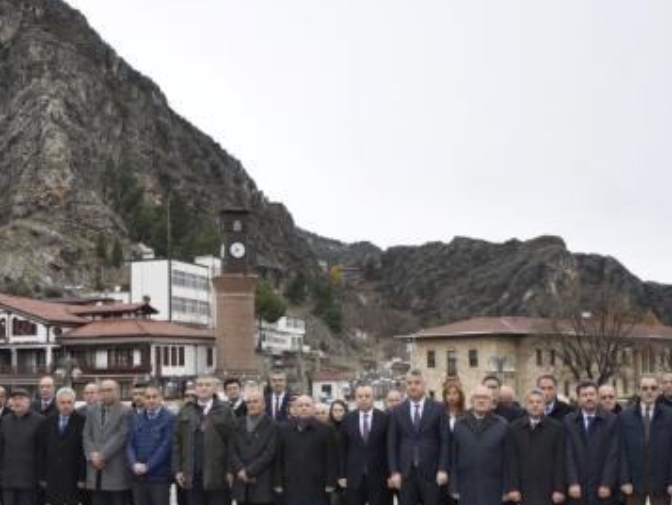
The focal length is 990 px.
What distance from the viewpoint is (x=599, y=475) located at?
10.2 metres

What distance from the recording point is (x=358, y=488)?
11079 millimetres

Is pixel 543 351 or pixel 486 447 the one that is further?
pixel 543 351

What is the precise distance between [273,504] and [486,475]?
2.42 meters

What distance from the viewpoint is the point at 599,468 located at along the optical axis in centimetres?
1023

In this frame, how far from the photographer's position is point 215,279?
5630 cm

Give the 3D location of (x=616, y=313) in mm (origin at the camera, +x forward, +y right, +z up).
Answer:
(57507, 16016, -3517)

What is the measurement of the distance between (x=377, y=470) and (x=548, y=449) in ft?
6.36

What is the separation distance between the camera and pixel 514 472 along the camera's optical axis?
10.5 m

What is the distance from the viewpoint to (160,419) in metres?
11.6

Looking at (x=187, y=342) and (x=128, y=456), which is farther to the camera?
(x=187, y=342)

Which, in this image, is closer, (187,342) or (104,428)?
(104,428)

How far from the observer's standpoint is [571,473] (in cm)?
1022

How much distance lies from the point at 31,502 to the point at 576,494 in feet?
20.6

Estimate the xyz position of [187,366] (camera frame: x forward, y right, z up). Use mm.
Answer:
(62978, -9548, -7306)

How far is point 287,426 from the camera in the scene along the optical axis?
1115 cm

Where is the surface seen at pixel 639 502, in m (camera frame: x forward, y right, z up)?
(10.17, 3.07, -2.53)

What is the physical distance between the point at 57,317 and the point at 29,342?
2.49 metres

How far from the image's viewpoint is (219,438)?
1124 cm

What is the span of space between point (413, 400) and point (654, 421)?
97.3 inches

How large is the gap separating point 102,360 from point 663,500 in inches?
2146
